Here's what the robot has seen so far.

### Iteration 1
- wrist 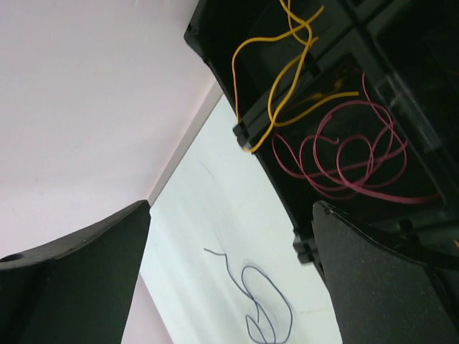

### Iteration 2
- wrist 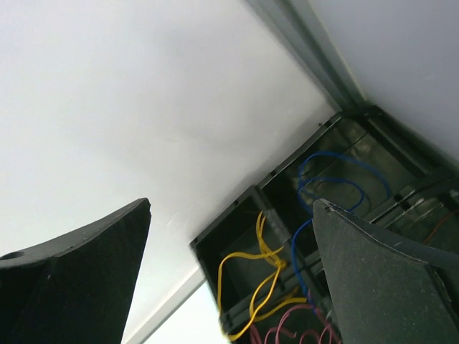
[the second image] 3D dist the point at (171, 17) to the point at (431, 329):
22.8 cm.
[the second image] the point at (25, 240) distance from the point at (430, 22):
37.0 cm.
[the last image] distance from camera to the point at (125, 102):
23.4 cm.
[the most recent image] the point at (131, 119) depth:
24.7 cm.
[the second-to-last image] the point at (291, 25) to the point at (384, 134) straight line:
13.6 cm.
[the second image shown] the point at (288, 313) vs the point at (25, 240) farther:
The point at (288, 313).
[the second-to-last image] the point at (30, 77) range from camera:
25.1 cm.
